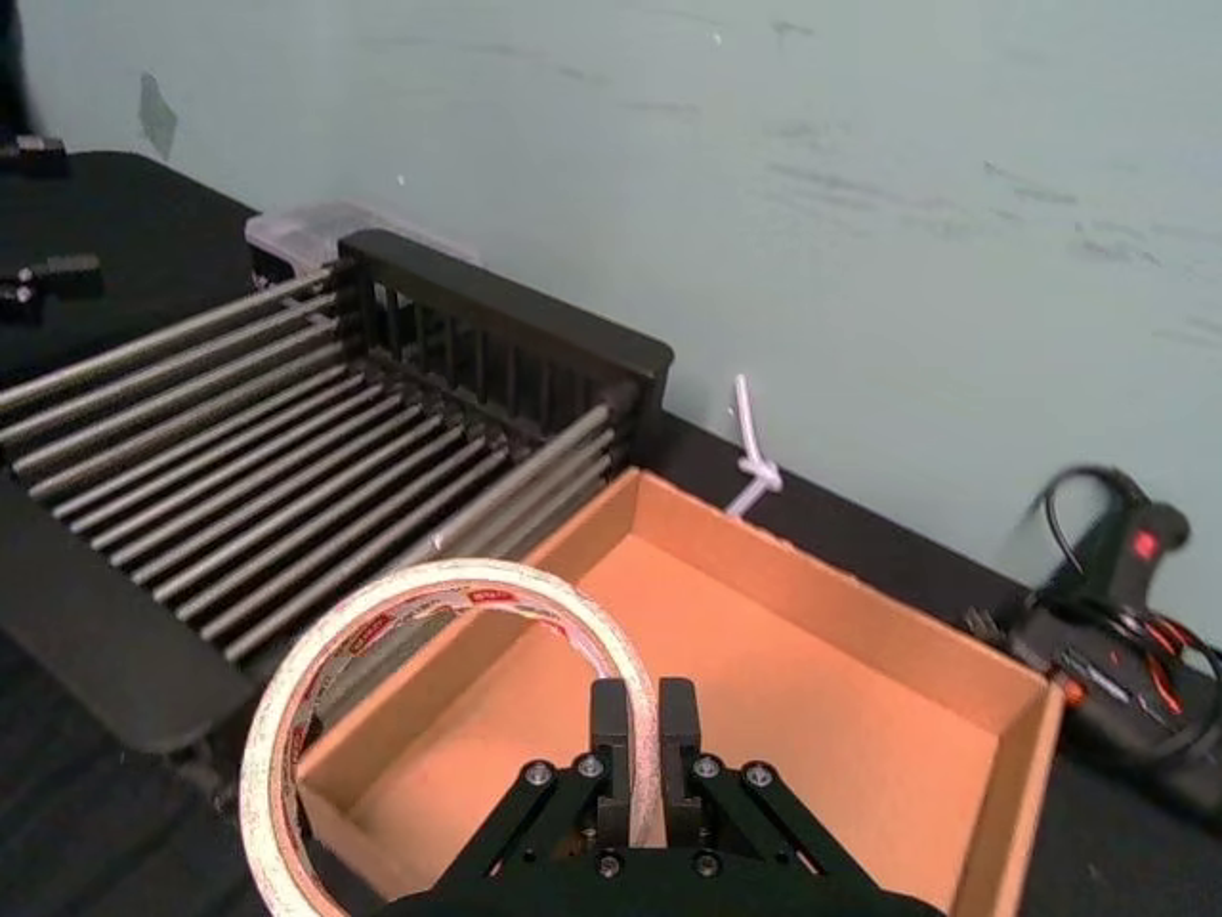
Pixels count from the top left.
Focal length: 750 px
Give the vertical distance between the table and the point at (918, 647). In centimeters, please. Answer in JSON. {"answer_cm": 2.4}
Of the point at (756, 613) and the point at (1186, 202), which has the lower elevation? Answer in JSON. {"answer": "point at (756, 613)"}
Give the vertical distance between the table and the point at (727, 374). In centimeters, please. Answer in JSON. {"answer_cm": 3.8}
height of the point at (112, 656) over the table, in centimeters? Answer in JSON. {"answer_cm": 8.7}
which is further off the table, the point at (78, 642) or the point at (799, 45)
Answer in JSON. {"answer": "point at (799, 45)"}
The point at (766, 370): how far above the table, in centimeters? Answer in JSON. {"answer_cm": 5.1}
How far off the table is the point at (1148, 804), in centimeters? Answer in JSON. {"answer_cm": 0.0}
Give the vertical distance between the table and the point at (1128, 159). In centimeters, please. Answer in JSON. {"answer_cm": 19.8}
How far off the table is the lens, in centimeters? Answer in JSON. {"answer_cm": 26.6}
